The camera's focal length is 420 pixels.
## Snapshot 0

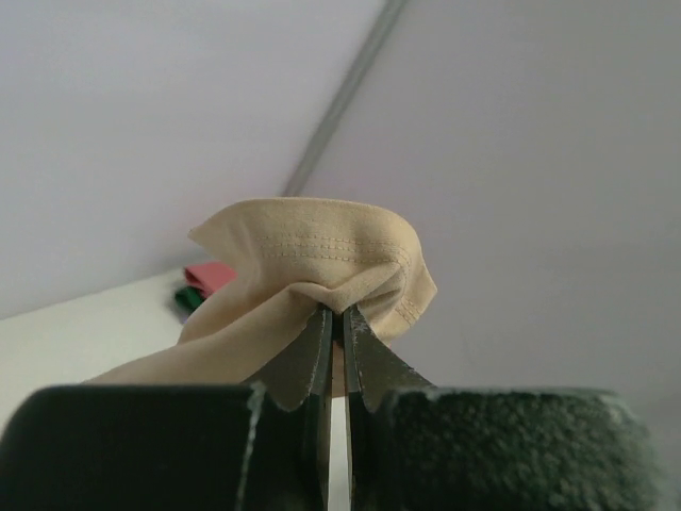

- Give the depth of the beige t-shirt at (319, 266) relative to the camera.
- 145mm.
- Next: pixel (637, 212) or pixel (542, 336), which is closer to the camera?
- Pixel (637, 212).
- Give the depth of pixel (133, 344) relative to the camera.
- 760mm.
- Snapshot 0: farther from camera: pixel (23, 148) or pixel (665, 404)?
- Pixel (665, 404).
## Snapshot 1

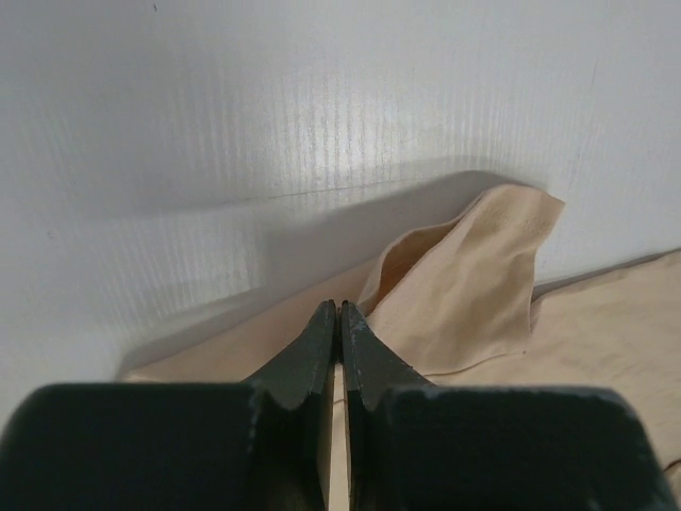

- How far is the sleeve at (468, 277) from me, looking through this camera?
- 218mm.
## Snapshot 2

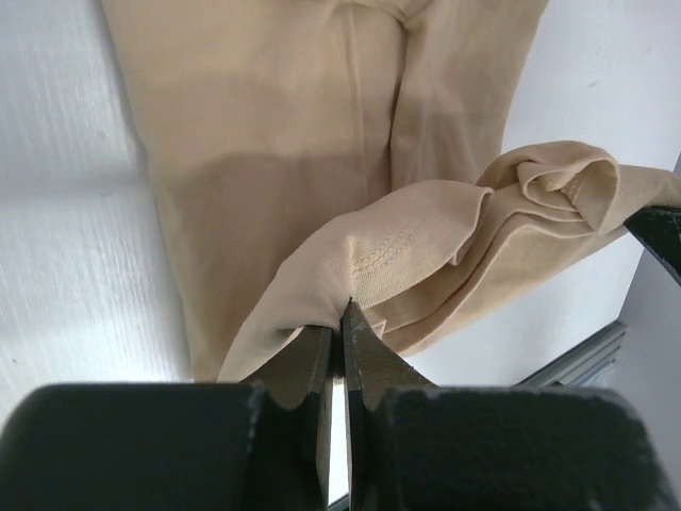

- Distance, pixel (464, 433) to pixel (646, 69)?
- 522mm.
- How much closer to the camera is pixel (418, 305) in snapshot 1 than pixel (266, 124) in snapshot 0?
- 570mm.
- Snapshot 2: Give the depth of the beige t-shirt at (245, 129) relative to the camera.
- 195mm.
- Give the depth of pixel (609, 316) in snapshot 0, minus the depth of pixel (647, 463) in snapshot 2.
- 709mm.
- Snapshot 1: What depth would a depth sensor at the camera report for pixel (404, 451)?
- 30mm.
